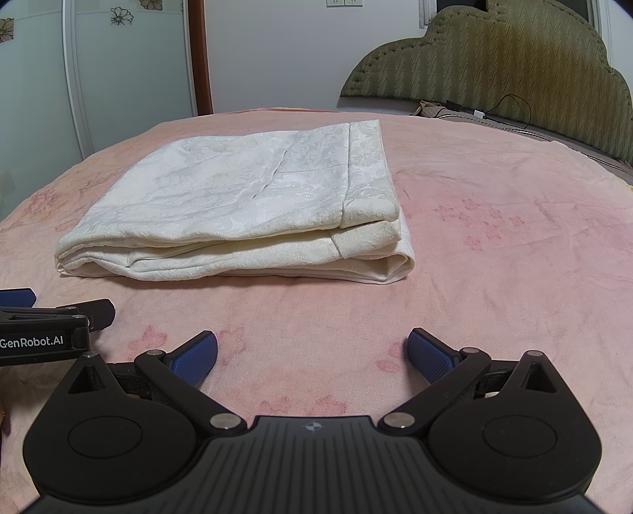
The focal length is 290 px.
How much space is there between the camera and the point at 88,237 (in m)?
0.161

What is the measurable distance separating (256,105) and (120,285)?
59.02 inches

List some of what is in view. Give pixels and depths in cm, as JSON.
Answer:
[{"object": "pants", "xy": [245, 206], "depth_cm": 18.7}]

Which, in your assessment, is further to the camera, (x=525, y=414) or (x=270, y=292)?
(x=270, y=292)

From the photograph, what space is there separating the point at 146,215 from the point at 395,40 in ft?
4.652

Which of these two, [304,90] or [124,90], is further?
[304,90]

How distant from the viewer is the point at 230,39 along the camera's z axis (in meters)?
1.154

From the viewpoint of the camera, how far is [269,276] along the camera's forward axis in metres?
0.183

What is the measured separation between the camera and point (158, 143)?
1.591 feet

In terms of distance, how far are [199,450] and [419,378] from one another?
0.344 feet

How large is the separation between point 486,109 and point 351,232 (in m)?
1.412

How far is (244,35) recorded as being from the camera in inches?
44.79

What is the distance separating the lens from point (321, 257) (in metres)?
0.164

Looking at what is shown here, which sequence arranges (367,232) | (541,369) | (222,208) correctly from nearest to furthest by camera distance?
(541,369) → (367,232) → (222,208)

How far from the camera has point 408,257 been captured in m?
0.168

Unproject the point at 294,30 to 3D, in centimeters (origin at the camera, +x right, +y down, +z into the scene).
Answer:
(-10.8, -115.2, 109.6)

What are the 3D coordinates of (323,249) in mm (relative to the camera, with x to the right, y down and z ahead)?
(4, -9, 164)

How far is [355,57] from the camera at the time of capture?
113.3 centimetres
